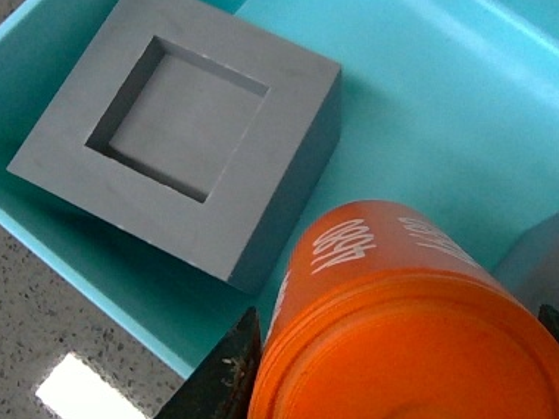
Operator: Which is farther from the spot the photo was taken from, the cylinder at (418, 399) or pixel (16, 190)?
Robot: pixel (16, 190)
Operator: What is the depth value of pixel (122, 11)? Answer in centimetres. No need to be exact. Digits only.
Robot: 23
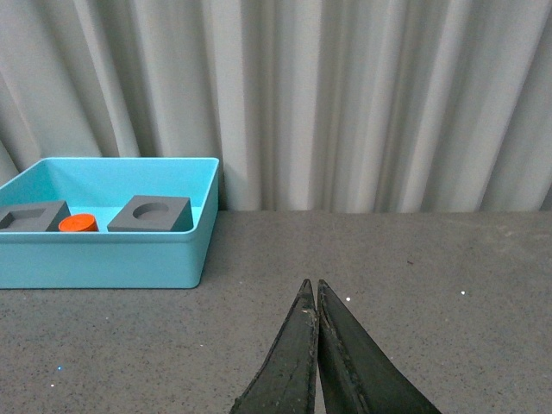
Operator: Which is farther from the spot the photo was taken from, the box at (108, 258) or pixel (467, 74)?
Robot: pixel (467, 74)
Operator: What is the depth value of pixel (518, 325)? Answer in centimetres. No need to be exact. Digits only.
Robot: 42
